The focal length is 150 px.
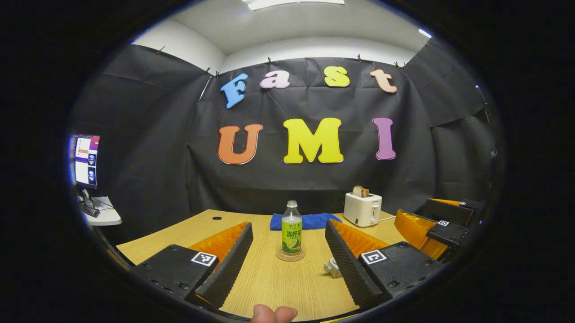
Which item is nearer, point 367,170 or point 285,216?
point 285,216

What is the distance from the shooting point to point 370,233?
0.43 metres

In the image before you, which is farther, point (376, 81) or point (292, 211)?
point (376, 81)

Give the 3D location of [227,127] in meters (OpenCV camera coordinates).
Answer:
(-0.393, -0.276, 0.857)

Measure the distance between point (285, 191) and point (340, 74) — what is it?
98.3cm

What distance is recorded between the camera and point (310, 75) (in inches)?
32.93

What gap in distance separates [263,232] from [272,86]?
1.01 m

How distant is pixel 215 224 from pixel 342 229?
0.61 metres

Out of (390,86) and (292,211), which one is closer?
(292,211)

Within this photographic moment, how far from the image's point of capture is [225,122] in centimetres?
87.6

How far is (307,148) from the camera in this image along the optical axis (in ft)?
2.47

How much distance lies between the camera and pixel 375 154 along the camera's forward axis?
2.340ft

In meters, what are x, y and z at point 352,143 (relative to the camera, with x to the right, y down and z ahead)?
(0.366, -0.134, 0.732)

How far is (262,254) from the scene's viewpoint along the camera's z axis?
0.35 m

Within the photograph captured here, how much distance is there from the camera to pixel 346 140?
73.9 centimetres

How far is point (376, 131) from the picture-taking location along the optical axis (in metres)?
0.72

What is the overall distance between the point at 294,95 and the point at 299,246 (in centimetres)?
91.4

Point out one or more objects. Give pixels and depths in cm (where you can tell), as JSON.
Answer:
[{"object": "coaster", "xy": [290, 258], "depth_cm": 32.8}, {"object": "water bottle", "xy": [291, 229]}]
